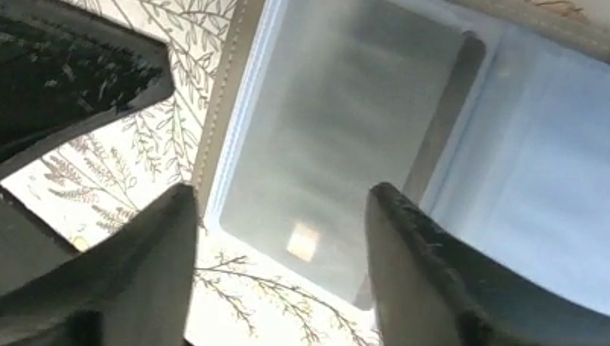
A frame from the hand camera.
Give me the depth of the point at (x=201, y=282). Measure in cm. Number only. 23.9
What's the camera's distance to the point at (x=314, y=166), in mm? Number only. 199
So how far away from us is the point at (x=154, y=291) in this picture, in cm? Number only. 10.4
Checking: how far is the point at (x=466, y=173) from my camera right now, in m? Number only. 0.171
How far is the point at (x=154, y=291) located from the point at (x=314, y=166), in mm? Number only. 101
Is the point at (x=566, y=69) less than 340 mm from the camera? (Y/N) Y
